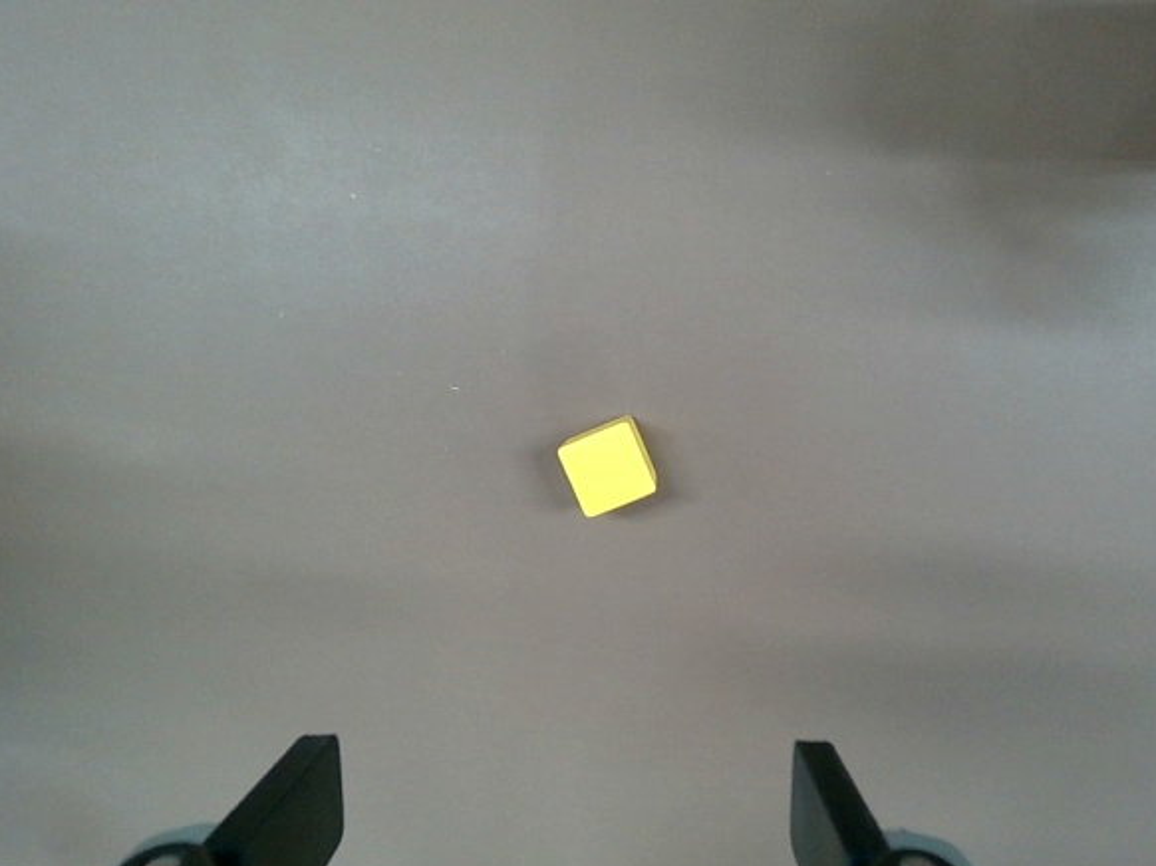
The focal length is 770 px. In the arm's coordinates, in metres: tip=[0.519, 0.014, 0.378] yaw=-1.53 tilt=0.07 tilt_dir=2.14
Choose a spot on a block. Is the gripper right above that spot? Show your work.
Block: pixel (610, 467)
Where the gripper would land: (634, 493)
Error right in the picture ≈ -0.015 m
Error up in the picture ≈ 0.017 m
Picture right, in the arm's axes = (cos(yaw), sin(yaw)) = (cos(-1.53), sin(-1.53)) = (0.041, -0.999)
Picture up, in the arm's axes = (-sin(yaw), cos(yaw)) = (0.999, 0.041)
Move = error right × picture right + error up × picture up = -0.015 × (0.041, -0.999) + 0.017 × (0.999, 0.041) = (0.016, 0.016) m
Goal = tip + move = (0.519, 0.014) + (0.016, 0.016) = (0.535, 0.030) m
Length of the move = √(0.016² + 0.016²) = 0.023 m
Lined up (within 0.02 m)? 0.023 ≥ 0.02, so no
